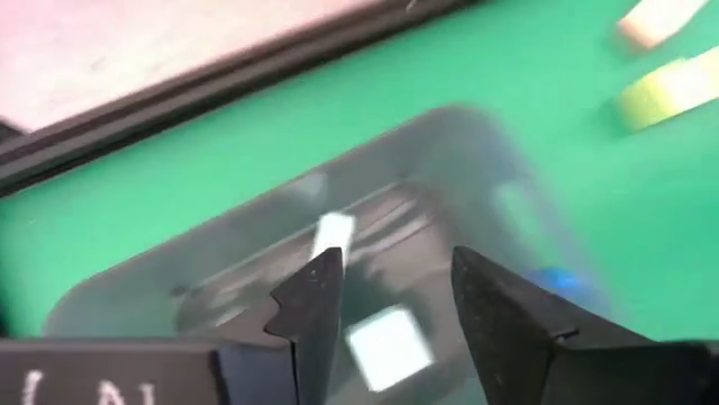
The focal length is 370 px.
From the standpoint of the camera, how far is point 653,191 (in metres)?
0.243

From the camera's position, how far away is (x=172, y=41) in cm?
24.3

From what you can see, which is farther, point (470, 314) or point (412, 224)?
point (412, 224)

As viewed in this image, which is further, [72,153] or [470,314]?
[72,153]

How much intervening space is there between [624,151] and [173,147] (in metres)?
0.299

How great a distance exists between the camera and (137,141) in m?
0.224

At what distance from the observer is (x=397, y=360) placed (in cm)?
17.5

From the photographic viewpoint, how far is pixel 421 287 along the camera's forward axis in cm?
22.0

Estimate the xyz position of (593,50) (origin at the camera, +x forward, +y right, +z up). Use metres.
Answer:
(0.262, 0.168, 0.114)

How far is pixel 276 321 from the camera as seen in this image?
64 millimetres

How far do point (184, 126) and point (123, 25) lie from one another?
8.7 cm

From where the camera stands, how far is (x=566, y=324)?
0.061 meters

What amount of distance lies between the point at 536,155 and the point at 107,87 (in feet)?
0.937

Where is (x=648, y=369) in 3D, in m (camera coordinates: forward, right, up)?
(0.040, 0.032, -0.018)

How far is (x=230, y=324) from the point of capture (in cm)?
6.4

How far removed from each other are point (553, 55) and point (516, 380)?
0.851ft

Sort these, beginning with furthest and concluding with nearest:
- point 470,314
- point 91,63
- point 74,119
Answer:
point 91,63, point 74,119, point 470,314
